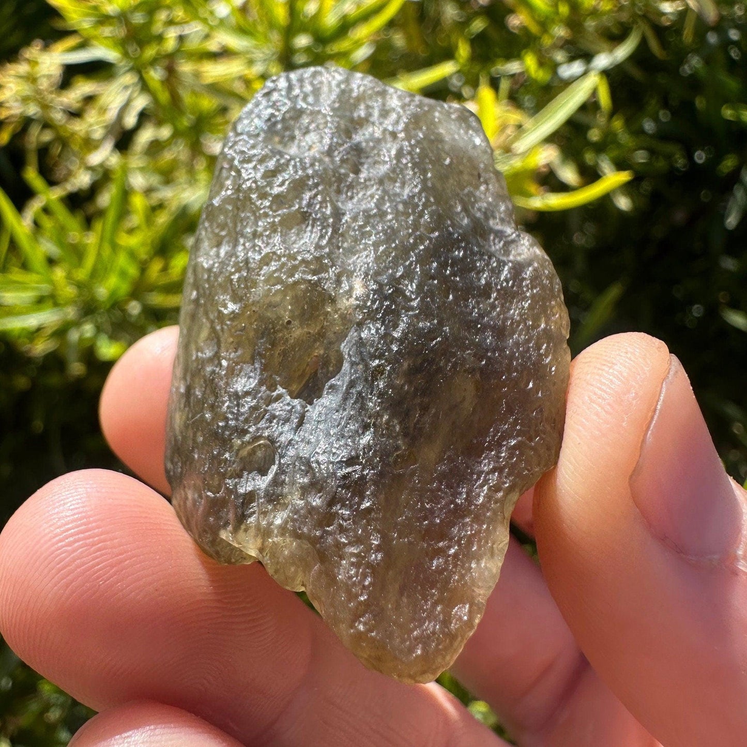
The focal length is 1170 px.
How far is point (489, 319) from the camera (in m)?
0.093
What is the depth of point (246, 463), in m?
0.093
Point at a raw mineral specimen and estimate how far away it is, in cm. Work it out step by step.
Location: (363, 364)
Endpoints: (345, 72), (390, 673)
Span in the image = √((390 − 345)² + (673 − 72)²) = 603 px
True span ≈ 4.8 cm
Distance from the camera = focal length × true span ÷ span in the image = 1170 × 4.8 ÷ 603 = 9.3 cm
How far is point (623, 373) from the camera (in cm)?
9.1
